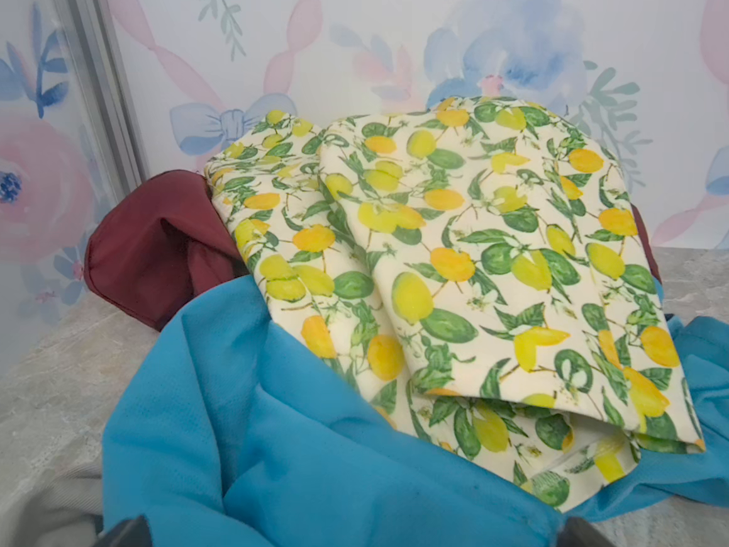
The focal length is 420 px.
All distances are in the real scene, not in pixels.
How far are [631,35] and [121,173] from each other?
523 mm

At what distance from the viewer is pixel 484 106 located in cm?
31.0

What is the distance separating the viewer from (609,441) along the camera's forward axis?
20.7 cm

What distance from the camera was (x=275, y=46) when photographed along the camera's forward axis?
16.75 inches

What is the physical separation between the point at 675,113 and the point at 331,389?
45.0 centimetres

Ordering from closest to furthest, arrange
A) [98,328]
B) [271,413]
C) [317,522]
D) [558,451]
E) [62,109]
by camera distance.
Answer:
1. [317,522]
2. [271,413]
3. [558,451]
4. [98,328]
5. [62,109]

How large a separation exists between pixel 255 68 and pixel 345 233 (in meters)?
0.276

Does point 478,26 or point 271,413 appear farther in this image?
point 478,26

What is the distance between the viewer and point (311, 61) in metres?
0.430

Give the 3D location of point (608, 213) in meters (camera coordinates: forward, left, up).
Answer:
(0.265, -0.149, 0.033)

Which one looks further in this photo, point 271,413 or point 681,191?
point 681,191

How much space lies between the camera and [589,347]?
0.635 ft

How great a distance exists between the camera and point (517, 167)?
28.0 centimetres

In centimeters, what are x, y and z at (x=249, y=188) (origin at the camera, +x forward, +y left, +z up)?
(28.2, 7.7, 5.2)

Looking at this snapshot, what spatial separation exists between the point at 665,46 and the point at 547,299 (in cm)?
33.8

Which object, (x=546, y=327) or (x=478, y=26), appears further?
(x=478, y=26)

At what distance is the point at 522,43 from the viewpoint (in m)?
0.411

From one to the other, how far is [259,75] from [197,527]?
0.409 metres

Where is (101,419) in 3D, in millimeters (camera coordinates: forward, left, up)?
(253, 164, -85)

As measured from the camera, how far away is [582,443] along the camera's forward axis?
0.697ft

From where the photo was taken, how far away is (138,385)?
17.0 centimetres

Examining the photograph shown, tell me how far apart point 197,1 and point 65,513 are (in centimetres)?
41.3

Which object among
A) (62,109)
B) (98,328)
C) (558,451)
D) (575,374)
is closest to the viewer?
(575,374)
